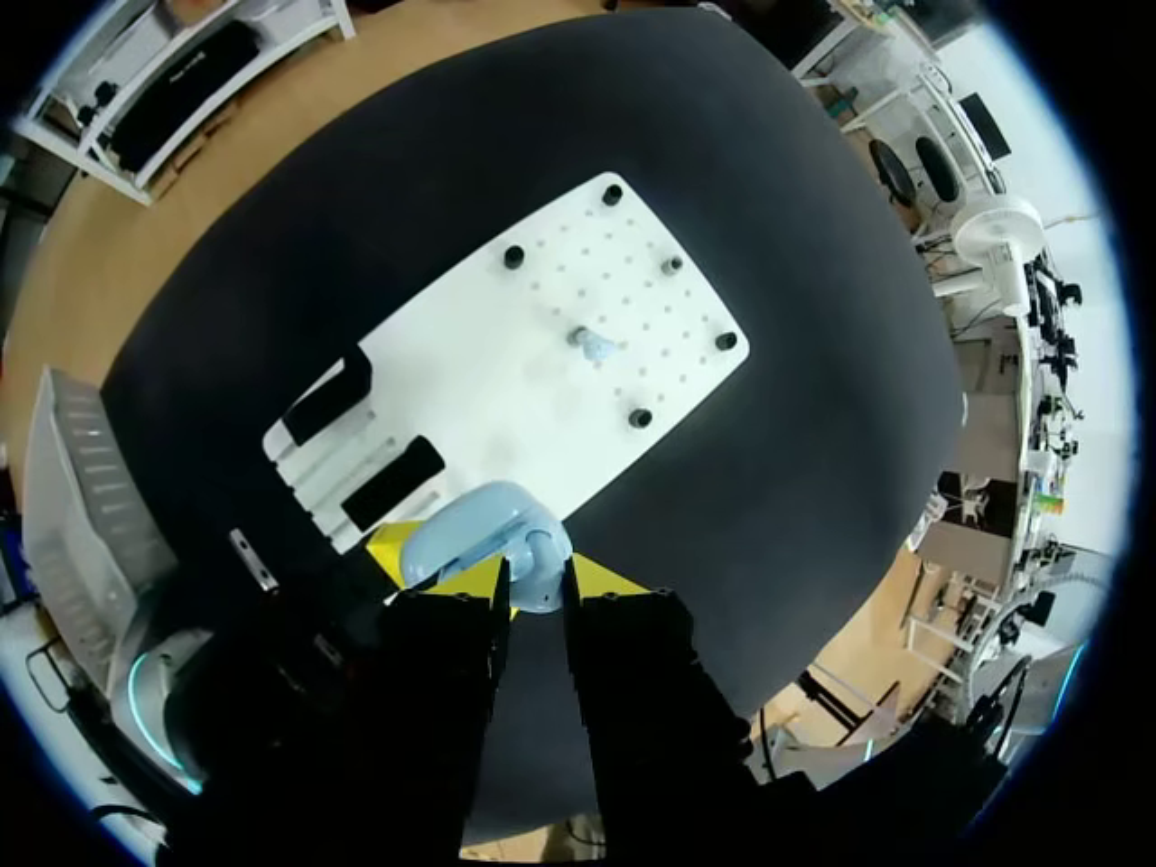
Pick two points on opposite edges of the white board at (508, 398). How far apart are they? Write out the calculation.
Real span ≈ 15.9 cm
Edges: (424, 289), (587, 499)
Span in the image = sqrt((587 - 424)^2 + (499 - 289)^2) = 266 px
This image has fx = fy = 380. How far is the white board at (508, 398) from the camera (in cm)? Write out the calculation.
Depth = focal length * real span / span in the image = 380 * 15.9 / 266 = 22.7 cm
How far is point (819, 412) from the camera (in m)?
0.257
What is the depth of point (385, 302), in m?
0.209
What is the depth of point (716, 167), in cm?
23.8
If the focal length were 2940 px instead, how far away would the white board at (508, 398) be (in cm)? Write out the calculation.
Depth = focal length * real span / span in the image = 2940 * 15.9 / 266 = 175.7 cm
